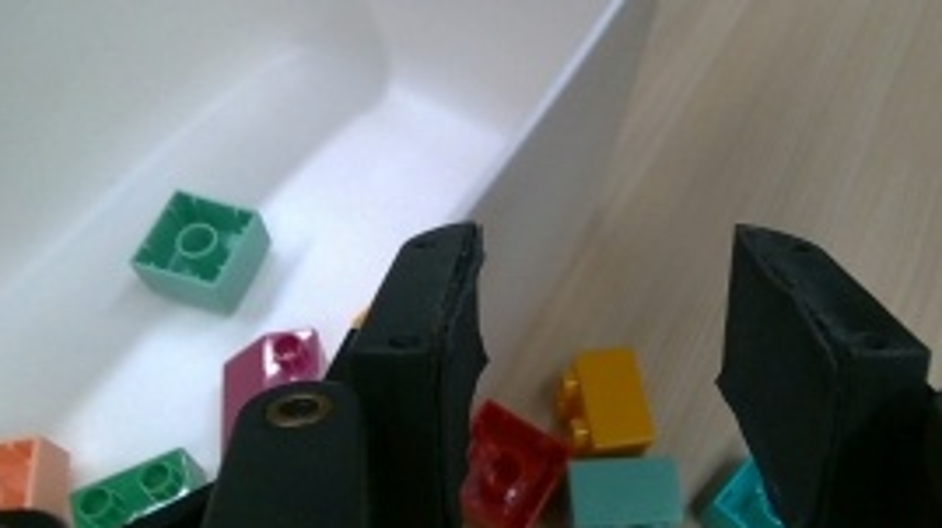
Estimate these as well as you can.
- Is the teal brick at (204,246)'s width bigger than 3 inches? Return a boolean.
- False
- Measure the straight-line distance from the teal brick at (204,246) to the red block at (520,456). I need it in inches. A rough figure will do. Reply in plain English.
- That's roughly 5 inches.
